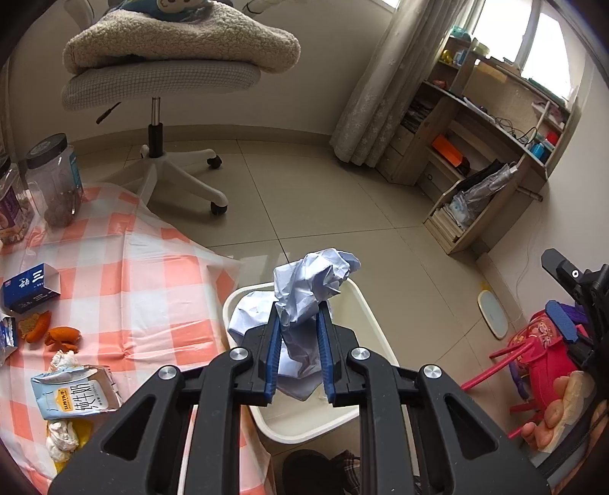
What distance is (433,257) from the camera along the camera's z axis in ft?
3.346

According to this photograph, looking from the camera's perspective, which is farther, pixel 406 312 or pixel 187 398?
pixel 406 312

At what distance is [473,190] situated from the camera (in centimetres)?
86.9

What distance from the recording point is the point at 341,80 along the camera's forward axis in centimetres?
110.1

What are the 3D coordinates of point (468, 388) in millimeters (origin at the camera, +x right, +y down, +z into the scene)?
(599, 486, 563)

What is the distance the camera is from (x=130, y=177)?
2.018 feet

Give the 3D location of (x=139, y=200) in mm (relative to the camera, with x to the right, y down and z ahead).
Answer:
(-366, -119, 436)

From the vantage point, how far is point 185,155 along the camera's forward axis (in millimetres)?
766

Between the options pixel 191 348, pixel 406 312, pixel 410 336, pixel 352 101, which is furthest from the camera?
pixel 352 101

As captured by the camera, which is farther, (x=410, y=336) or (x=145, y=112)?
(x=145, y=112)

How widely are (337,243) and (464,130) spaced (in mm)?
1174

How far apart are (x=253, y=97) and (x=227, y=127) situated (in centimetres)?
21.8

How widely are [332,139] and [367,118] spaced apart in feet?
0.968

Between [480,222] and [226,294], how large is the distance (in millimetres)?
1189

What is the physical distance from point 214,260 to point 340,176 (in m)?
1.013

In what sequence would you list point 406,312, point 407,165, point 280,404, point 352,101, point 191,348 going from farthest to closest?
point 407,165 > point 352,101 > point 406,312 > point 280,404 > point 191,348

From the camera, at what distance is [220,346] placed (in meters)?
0.270

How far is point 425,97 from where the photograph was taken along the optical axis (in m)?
1.063

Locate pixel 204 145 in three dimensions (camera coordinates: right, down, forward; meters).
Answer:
(-0.500, -0.562, 1.069)

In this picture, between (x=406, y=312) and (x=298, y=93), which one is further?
(x=298, y=93)

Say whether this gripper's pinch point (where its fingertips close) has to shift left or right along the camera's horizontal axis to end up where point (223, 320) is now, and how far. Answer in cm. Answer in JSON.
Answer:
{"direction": "left", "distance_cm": 10.0}

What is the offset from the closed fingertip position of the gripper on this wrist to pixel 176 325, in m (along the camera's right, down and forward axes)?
(-0.159, 0.061, 0.134)

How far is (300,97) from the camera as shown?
3.695 ft

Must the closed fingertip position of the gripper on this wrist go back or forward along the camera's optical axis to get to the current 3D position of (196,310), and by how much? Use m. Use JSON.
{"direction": "forward", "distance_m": 0.158}

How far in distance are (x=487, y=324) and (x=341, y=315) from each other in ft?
3.156

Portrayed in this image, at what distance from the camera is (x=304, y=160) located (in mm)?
1224

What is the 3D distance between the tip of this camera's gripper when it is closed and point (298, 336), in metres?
0.017
